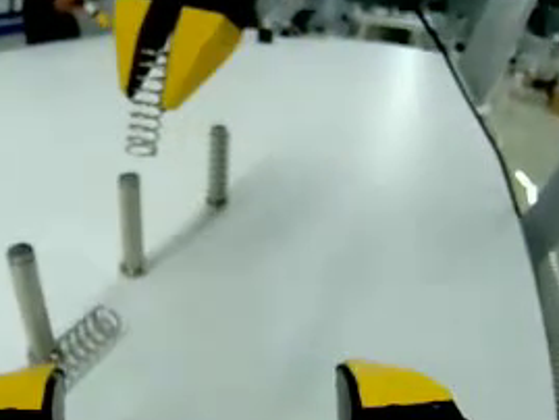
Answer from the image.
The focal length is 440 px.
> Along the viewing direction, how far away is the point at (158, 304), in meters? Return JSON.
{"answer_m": 0.215}
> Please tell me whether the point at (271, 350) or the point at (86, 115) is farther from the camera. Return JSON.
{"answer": "point at (86, 115)"}
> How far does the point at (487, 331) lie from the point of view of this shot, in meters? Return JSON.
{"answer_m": 0.218}
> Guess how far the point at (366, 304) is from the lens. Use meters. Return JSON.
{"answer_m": 0.234}
